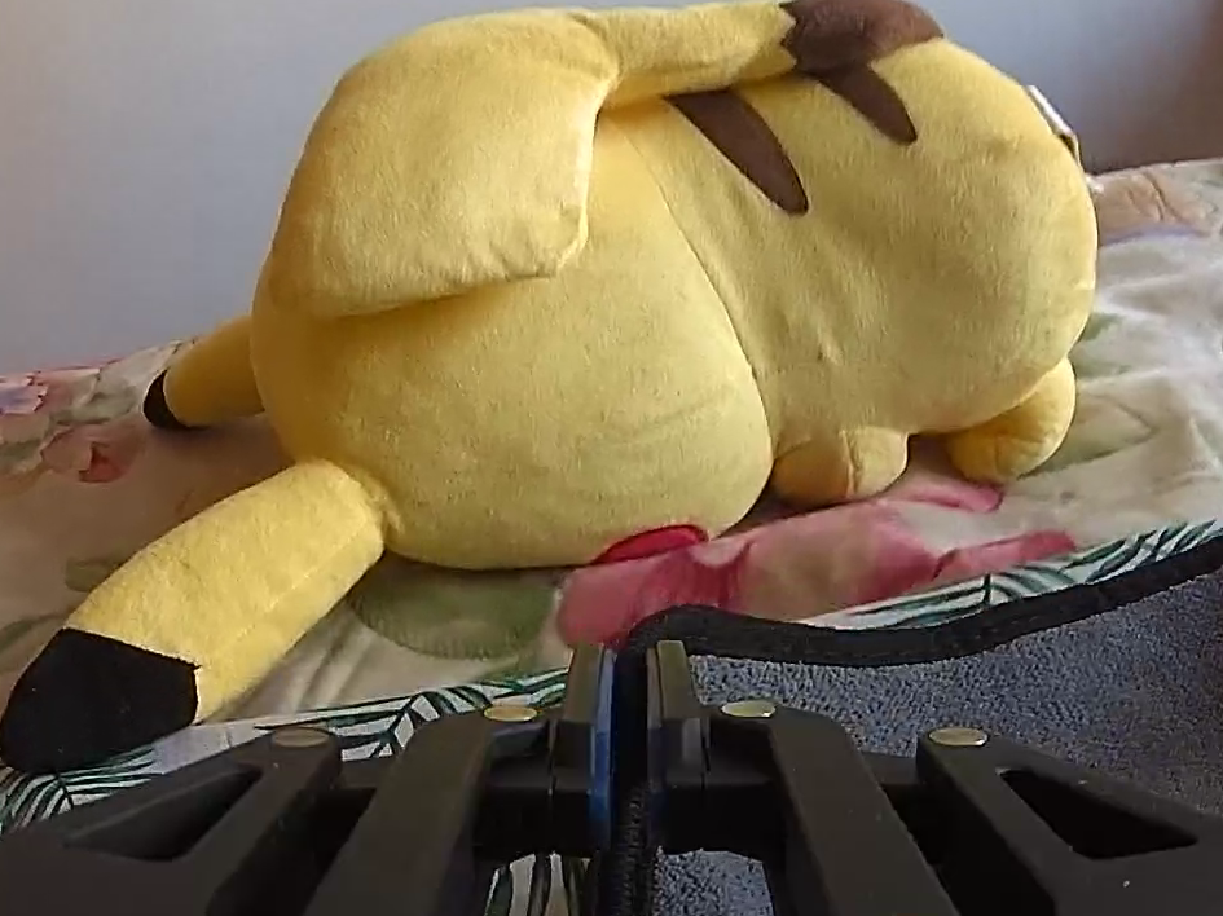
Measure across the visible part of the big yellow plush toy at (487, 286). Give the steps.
Physical size ≈ 20.6 cm
Opposite edges: (410, 35), (574, 564)
Apparent size = √((574 − 410)² + (564 − 35)²) = 554 px
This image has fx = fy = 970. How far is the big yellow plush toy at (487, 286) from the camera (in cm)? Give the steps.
Distance = focal length × physical size ÷ apparent size = 970 × 20.6 ÷ 554 = 36.1 cm
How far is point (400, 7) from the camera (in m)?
1.15
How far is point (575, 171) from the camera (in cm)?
32.6
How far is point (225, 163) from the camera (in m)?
1.20
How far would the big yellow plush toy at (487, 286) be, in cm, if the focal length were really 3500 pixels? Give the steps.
Distance = focal length × physical size ÷ apparent size = 3500 × 20.6 ÷ 554 = 130.1 cm
